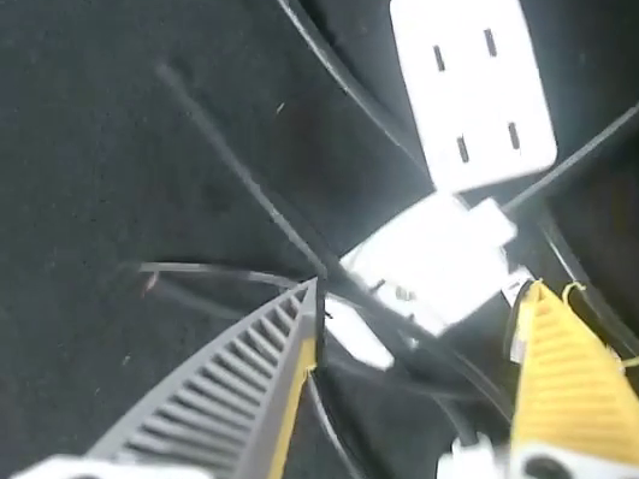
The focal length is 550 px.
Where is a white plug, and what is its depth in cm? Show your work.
Position in the image: (427, 253)
Edge pixels: (385, 303), (501, 211)
Span in the image = sqrt((501 - 385)**2 + (303 - 211)**2) = 148 px
Physical span ~ 3.8 cm
Distance = focal length * physical span / span in the image = 550 * 3.8 / 148 = 14.1 cm
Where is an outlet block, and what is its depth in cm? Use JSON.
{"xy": [475, 66], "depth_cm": 13.9}
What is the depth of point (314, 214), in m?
0.157
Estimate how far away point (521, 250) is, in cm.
14.7
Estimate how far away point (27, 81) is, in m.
0.165
